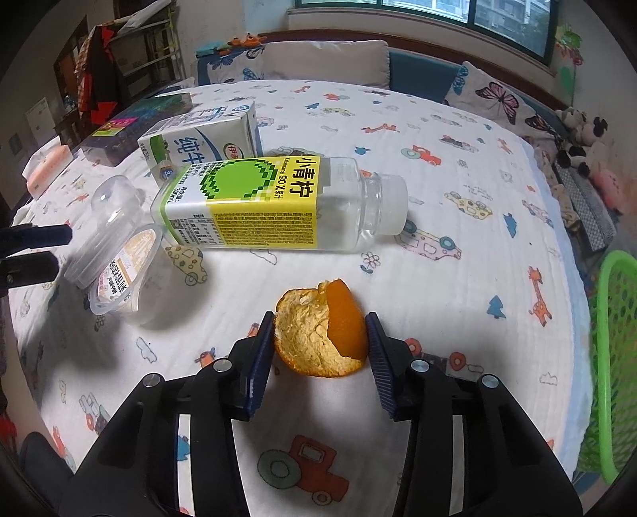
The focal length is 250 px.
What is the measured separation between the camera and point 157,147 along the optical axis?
16.4cm

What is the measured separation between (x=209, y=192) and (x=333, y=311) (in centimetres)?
9.7

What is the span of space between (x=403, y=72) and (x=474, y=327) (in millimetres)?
1166

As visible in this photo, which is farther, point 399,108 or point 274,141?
point 399,108

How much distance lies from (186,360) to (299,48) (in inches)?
48.39

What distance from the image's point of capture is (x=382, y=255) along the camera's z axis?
157 mm

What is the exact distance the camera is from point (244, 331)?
128 mm

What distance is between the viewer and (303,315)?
112 millimetres

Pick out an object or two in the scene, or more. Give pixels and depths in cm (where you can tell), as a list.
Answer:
- green mesh basket [615,358]
- orange peel [321,333]: 10.6 cm

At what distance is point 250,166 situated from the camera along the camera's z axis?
14.4 centimetres

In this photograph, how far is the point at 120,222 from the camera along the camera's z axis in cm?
18.6

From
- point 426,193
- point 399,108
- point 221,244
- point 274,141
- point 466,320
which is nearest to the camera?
point 466,320

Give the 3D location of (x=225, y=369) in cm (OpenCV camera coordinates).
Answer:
(-3.2, 3.9, 7.3)

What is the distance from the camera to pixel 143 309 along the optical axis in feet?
0.357

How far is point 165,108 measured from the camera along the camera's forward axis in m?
0.318

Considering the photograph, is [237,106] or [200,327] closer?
[200,327]

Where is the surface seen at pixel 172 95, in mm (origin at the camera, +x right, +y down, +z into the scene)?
(-301, -328, 350)

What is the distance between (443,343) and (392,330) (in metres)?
0.032
